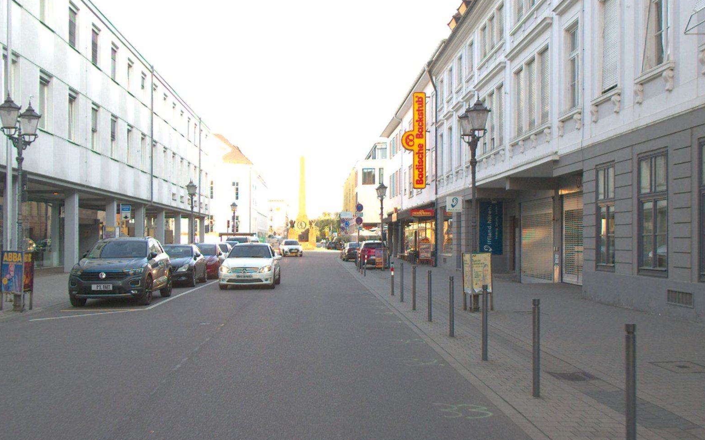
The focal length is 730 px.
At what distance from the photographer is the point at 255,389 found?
7465 mm

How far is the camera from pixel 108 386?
24.6 ft

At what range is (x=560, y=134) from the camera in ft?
70.6

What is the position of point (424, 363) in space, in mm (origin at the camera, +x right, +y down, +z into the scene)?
(908, 1714, 9203)

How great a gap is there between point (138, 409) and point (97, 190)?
1171 inches

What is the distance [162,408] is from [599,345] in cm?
690

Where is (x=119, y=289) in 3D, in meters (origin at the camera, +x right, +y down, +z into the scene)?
(-5.31, 1.50, 16.65)

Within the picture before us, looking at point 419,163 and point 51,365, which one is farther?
point 419,163

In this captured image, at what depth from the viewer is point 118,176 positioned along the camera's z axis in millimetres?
37408

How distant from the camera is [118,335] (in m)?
11.7

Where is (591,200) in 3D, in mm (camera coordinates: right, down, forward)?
(6176, -482, 19132)

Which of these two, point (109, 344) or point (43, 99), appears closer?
point (109, 344)

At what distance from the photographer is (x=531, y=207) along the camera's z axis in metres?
30.8

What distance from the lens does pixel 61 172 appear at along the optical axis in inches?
1137

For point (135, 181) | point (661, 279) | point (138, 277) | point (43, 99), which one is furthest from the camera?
point (135, 181)

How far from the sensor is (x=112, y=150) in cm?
3763

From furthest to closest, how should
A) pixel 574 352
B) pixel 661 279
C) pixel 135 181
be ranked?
pixel 135 181 → pixel 661 279 → pixel 574 352

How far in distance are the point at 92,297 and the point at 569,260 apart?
56.2 ft

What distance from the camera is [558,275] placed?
27.2 metres

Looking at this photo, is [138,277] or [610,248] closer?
[138,277]

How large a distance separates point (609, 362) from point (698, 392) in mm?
1853

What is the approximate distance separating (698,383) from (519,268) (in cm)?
2479

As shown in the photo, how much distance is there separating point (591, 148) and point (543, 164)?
395 centimetres
